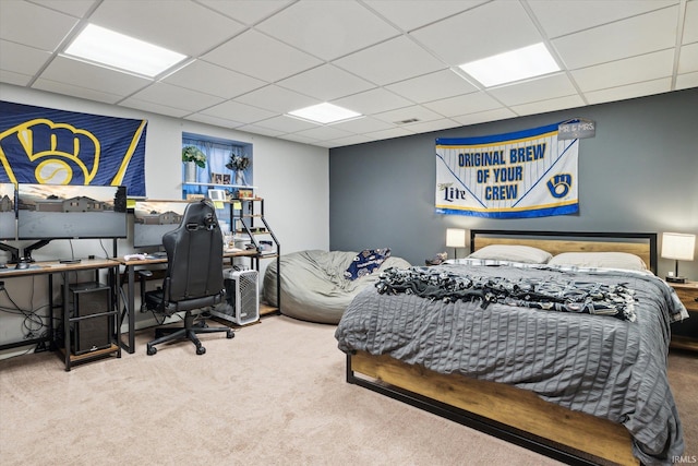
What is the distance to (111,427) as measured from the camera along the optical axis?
2164mm

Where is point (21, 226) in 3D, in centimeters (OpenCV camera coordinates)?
(-264, -5, 308)

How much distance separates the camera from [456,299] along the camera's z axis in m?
2.27

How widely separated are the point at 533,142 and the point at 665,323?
2.45 metres

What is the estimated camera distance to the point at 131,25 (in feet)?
7.34

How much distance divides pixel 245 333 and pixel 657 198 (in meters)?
4.20

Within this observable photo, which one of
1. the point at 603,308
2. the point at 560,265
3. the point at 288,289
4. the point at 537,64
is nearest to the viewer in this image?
the point at 603,308

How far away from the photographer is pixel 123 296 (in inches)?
142

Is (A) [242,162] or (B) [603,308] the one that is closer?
(B) [603,308]

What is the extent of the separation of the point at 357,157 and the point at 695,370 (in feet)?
14.9

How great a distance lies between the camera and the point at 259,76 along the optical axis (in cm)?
307

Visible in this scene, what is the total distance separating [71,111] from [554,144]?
486cm

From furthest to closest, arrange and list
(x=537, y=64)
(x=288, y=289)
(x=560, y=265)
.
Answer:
(x=288, y=289) → (x=560, y=265) → (x=537, y=64)

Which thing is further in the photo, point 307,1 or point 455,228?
point 455,228

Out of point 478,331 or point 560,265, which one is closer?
point 478,331

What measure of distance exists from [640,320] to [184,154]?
14.5 feet

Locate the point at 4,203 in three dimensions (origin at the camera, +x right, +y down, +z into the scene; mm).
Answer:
(-2686, -230, 2988)

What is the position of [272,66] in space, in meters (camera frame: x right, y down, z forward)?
(-0.57, -1.24, 2.85)

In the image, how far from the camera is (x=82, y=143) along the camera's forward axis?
3.64 meters

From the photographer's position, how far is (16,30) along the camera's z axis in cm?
228

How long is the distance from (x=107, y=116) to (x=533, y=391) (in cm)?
428

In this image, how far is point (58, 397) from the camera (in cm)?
251

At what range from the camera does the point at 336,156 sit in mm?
6281
